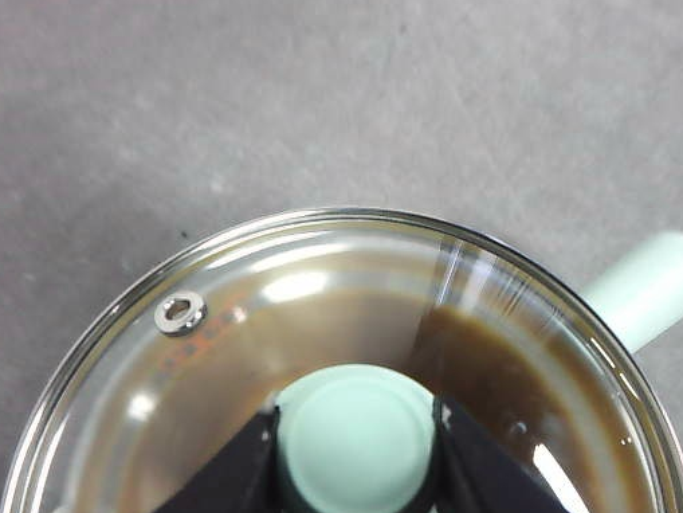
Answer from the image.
Need to know the nearer one: the point at (38, 184) or the point at (226, 470). Answer in a sentence.
Of the point at (38, 184) and the point at (226, 470), nearest the camera position is the point at (226, 470).
Need to know the nearer one: the point at (639, 200) or the point at (349, 458). Answer in a sentence.
Of the point at (639, 200) and the point at (349, 458), nearest the camera position is the point at (349, 458).
Need to know the nearer one: the point at (652, 243) or the point at (291, 200). Answer in a sentence.
Of the point at (652, 243) and the point at (291, 200), nearest the camera position is the point at (652, 243).
Can you measure the point at (349, 458) to the point at (291, 200)? Roughly is fine. Answer in a sentence.
Between the point at (349, 458) and the point at (291, 200), the distance is 11 inches.
Quick check: how far is the point at (2, 320) from the point at (226, 470)? Roughly is fine. Answer in a sentence.
In the real scene, the point at (2, 320) and the point at (226, 470) are separated by 12 inches, point to point.
depth of the point at (2, 320)
Roughly is fine. Answer in a sentence.
The point at (2, 320) has a depth from the camera of 13 inches.
